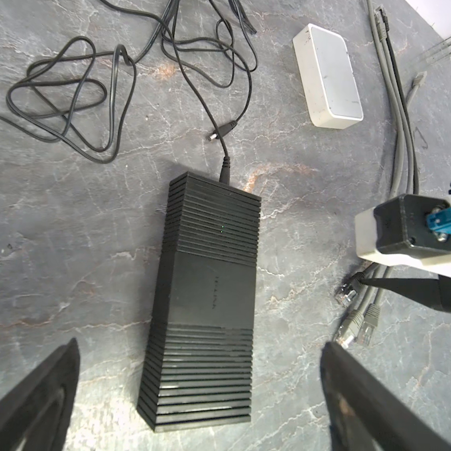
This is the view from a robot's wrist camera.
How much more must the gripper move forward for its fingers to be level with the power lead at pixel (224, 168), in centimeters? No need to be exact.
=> 14 centimeters.
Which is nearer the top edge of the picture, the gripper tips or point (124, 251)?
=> Point (124, 251).
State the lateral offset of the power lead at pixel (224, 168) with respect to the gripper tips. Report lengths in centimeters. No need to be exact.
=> 3 centimeters to the right.
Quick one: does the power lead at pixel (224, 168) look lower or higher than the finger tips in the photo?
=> Higher.
